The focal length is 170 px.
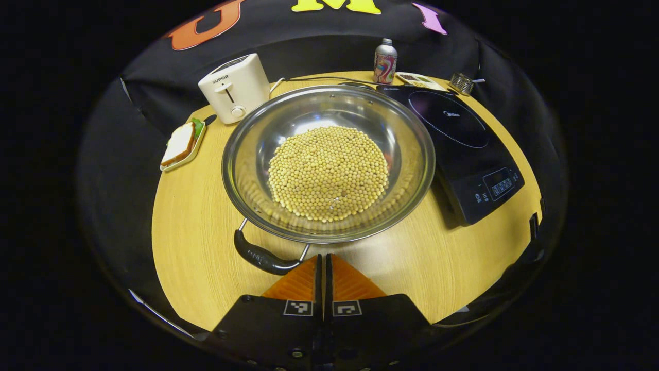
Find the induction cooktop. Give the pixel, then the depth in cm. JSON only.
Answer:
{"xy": [461, 149], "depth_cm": 18.8}

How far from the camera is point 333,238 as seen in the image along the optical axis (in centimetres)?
12.8

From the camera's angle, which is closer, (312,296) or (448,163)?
(312,296)

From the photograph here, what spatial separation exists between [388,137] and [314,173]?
0.129 meters

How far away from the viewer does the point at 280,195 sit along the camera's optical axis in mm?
223

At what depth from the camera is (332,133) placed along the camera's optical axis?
267 mm

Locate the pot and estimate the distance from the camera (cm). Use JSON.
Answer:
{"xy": [329, 162], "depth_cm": 24.3}

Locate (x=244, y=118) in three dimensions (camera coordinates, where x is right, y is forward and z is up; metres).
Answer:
(-0.132, 0.212, 0.122)

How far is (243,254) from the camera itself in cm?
13.1

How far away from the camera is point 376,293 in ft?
0.259

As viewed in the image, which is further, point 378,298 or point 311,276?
point 311,276

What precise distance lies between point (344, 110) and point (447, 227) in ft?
0.885

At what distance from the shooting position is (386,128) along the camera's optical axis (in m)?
0.230

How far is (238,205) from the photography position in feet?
0.484

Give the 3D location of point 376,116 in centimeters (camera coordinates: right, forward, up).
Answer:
(7.6, 23.5, 13.0)

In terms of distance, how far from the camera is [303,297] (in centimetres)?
7.9

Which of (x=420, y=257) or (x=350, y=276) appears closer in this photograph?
(x=350, y=276)

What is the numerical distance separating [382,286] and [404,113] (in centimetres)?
26.2

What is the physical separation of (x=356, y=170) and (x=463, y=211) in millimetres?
160
